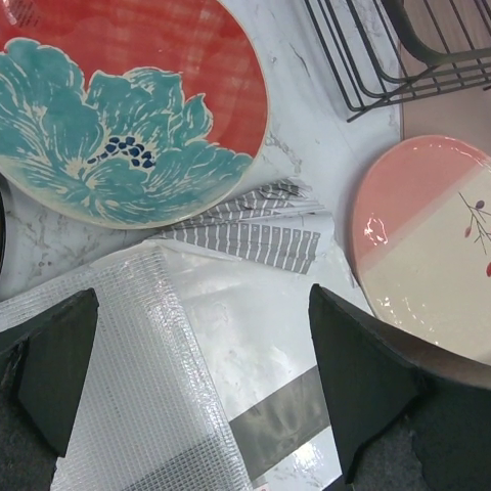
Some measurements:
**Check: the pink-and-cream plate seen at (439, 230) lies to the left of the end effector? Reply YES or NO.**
NO

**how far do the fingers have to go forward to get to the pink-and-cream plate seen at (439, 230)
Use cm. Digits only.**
15.7

